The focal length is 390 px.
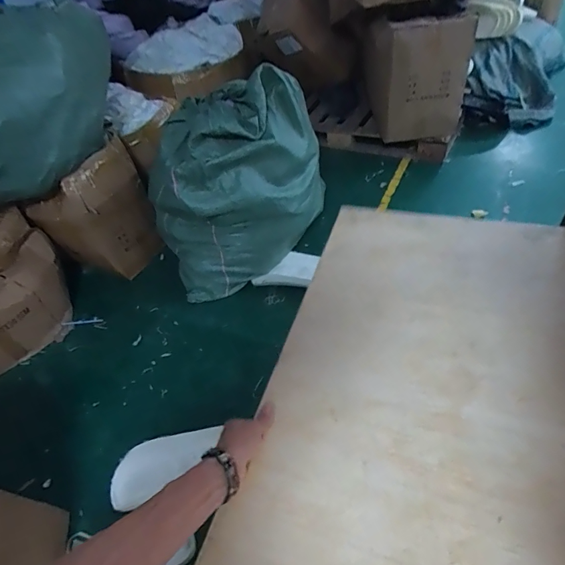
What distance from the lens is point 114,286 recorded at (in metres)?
1.837

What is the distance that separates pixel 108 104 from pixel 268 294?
48.91 inches

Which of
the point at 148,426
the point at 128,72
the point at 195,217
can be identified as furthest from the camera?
the point at 128,72

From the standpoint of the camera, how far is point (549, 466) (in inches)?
20.25

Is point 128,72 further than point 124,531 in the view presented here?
Yes

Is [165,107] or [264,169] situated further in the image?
[165,107]

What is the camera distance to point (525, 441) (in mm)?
541

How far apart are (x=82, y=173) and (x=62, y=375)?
31.65 inches

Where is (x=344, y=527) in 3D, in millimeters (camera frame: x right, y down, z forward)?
(76, 301, 481)

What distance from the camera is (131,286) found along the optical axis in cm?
180.1

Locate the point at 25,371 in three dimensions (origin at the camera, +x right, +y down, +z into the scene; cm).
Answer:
(-104.0, 35.8, 158.2)

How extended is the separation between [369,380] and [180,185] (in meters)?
1.038

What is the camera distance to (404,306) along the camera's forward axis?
0.726 m

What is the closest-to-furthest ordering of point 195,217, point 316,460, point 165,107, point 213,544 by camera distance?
point 213,544, point 316,460, point 195,217, point 165,107

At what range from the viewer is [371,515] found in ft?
1.603

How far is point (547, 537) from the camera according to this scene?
45.9 centimetres

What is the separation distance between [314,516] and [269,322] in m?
1.112

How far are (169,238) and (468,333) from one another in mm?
1334

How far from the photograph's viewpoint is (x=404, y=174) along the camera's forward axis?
212.5 centimetres

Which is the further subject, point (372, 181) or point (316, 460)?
point (372, 181)

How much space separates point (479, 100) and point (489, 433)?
2433 millimetres

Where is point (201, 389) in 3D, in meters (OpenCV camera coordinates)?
(-0.298, 0.394, 1.435)

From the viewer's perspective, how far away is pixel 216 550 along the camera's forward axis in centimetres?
47.3
